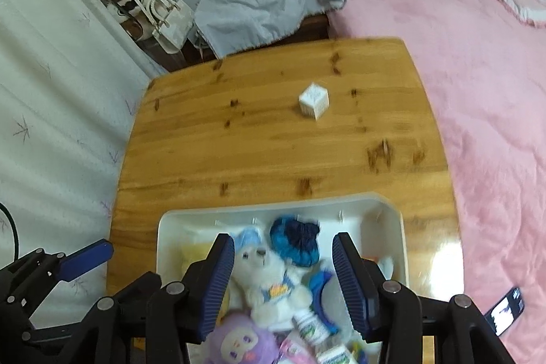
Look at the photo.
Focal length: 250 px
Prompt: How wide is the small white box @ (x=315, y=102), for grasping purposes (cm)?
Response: 5.7 cm

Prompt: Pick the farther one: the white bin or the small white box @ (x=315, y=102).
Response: The small white box

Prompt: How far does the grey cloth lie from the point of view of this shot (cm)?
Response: 76.6 cm

